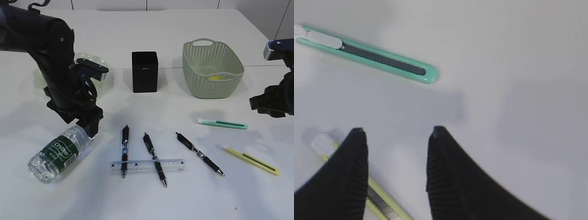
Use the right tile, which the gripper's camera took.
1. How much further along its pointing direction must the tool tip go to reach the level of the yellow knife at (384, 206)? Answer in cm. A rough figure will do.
Around 7 cm to go.
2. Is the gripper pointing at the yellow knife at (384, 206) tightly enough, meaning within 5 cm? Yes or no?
no
